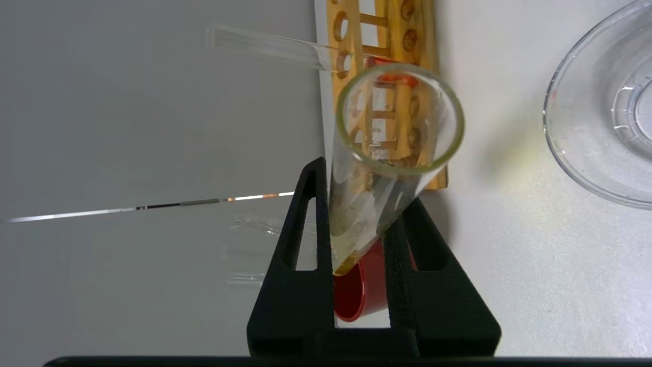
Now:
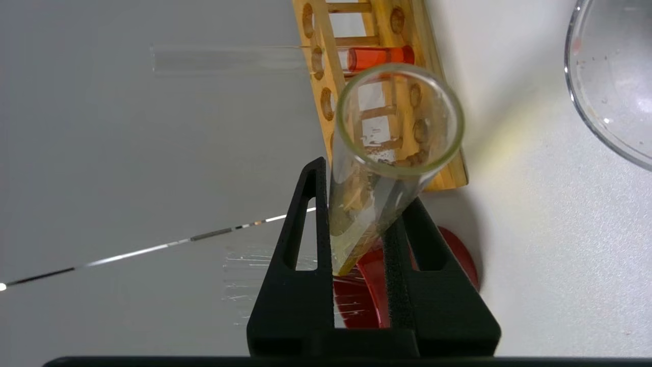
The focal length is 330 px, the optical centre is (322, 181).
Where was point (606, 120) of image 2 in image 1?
[563, 151]
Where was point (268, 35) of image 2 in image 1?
[279, 24]
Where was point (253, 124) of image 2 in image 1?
[253, 105]
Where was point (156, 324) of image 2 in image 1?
[133, 281]
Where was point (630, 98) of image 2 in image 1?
[580, 138]
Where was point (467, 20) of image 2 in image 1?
[470, 53]
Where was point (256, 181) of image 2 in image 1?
[248, 159]
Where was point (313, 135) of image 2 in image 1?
[305, 125]
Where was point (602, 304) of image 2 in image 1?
[535, 289]
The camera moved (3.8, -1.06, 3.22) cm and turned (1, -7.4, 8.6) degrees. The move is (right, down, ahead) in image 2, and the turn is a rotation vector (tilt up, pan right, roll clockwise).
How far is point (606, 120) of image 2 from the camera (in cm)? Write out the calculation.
Match in image 1: (563, 151)
Lens distortion: small
With the camera's turn undone = (563, 151) rotated by (-1, 7.4, -8.6) degrees = (627, 111)
Disparity in x = 627 - 606 = 21 px
Pixels from centre = 627 - 322 = 305 px
Depth = (focal length * move right - pixels from centre * move ahead) / disparity = (330 * 3.8 - 305 * 3.22) / 21 = (1254 - 982.1) / 21 = 271.9 / 21 = 12.9 cm
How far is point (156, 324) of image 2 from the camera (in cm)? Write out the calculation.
Match in image 1: (133, 281)
Lens distortion: small
With the camera's turn undone = (133, 281) rotated by (-1, 7.4, -8.6) degrees = (201, 304)
Disparity in x = 201 - 156 = 45 px
Pixels from centre = 201 - 322 = -121 px
Depth = (focal length * move right - pixels from centre * move ahead) / disparity = (330 * 3.8 - (-121) * 3.22) / 45 = (1254 - (-389.62)) / 45 = 1643.62 / 45 = 36.5 cm
